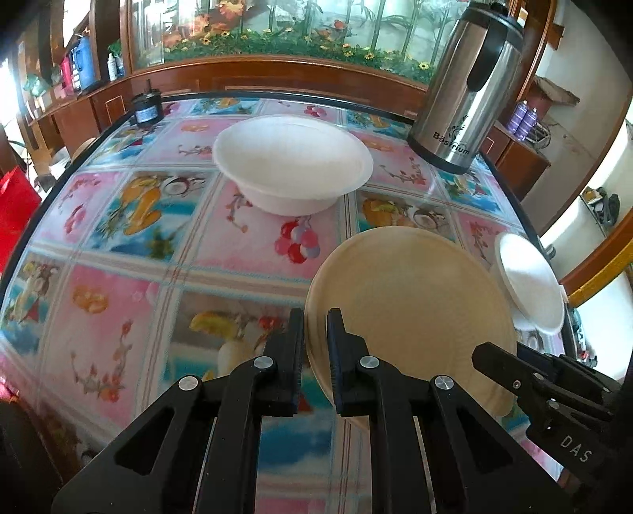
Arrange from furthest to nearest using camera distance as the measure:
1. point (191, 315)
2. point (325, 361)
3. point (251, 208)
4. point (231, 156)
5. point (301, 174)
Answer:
1. point (301, 174)
2. point (251, 208)
3. point (231, 156)
4. point (191, 315)
5. point (325, 361)

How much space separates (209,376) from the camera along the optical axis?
5.67 inches

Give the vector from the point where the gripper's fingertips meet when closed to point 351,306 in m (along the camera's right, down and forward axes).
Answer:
(0.025, -0.003, 0.029)

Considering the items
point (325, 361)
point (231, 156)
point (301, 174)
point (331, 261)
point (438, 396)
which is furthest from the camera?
point (301, 174)

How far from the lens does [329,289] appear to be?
13.9 centimetres

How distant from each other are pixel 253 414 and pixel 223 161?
0.192m

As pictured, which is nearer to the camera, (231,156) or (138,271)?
(138,271)

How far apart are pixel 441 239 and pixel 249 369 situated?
0.506 ft

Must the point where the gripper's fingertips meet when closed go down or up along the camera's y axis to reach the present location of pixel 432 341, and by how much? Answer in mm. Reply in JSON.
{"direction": "down", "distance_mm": 28}

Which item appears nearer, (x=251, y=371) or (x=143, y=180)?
(x=251, y=371)

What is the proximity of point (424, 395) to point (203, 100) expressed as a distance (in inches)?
21.32

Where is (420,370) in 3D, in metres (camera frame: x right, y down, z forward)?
(0.076, 0.080, 0.150)

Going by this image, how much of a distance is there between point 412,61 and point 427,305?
1.214 m

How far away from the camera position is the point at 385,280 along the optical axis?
172mm

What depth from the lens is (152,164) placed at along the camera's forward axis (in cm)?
25.7

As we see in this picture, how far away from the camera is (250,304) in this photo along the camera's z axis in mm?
179

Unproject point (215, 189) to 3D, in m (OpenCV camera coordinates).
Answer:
(-0.106, -0.075, 0.242)

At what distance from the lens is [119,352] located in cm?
13.6

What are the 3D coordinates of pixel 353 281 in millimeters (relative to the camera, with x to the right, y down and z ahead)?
(26, 15, 159)

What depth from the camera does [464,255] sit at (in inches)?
6.25

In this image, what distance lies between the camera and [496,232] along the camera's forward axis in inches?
11.08

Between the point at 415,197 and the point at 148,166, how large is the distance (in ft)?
1.167

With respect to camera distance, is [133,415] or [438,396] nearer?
[438,396]

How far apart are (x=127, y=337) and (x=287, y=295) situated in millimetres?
138

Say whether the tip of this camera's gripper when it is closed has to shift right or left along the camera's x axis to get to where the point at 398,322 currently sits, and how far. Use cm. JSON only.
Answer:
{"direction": "right", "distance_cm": 6.3}

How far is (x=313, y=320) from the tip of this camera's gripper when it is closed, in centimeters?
1.3

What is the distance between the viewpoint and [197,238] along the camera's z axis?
8.04 inches
